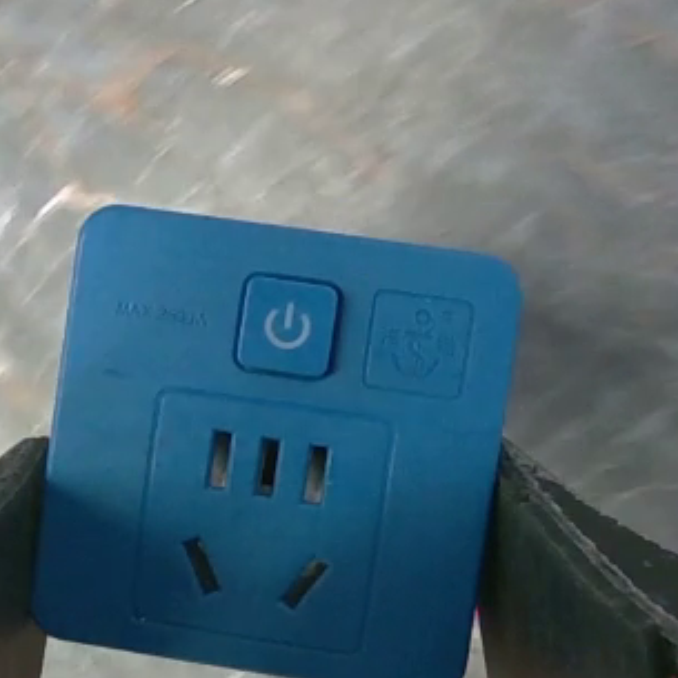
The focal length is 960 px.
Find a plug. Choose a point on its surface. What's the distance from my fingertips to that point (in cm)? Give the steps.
Where the fingertips would meet: at (265, 456), depth ≈ 15.0 cm
Plug: at (276, 423), depth ≈ 12.2 cm
Ahead = object depth - fingertip depth = 12.2 - 15.0 = -2.8 cm
Right of the fingertips ≈ 0.2 cm
Down from the fingertips ≈ -0.7 cm
Distance = sqrt(ahead^2 + right^2 + down^2) = sqrt((-2.8)^2 + 0.2^2 + (-0.7)^2) = 2.9 cm
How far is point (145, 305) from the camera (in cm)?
12.3
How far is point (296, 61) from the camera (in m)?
0.21
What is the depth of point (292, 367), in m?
0.12
